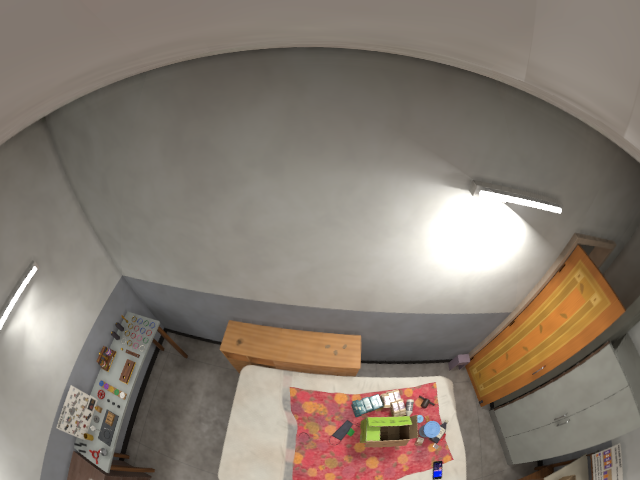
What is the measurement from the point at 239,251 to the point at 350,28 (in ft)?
4.867

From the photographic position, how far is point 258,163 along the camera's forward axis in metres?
1.068

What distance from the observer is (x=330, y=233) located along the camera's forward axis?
4.294 ft

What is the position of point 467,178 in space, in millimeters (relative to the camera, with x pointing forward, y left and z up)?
(1001, -674, 281)

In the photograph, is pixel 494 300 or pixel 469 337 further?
pixel 469 337

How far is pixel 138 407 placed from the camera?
1.862 meters

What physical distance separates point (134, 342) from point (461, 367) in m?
3.388

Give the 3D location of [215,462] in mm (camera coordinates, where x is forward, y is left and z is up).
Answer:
(1618, 1002, -2133)

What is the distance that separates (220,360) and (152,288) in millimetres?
1117

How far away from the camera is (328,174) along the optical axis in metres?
1.079

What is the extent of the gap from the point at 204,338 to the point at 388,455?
224.4 centimetres

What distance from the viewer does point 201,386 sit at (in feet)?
7.243

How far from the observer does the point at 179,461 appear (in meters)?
1.543

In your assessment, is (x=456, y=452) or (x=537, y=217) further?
(x=456, y=452)

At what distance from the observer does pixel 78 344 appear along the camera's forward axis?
1268mm

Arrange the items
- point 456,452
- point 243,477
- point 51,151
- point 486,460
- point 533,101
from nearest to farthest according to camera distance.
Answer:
point 533,101, point 51,151, point 243,477, point 456,452, point 486,460

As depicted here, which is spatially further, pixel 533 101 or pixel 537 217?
pixel 537 217

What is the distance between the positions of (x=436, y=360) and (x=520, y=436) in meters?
1.364

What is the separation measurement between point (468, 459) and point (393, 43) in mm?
3162

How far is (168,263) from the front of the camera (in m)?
1.654

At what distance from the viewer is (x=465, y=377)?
2.299 metres

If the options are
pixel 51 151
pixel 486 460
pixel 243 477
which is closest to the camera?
pixel 51 151

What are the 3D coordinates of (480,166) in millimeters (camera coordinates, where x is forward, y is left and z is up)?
(949, -721, 330)
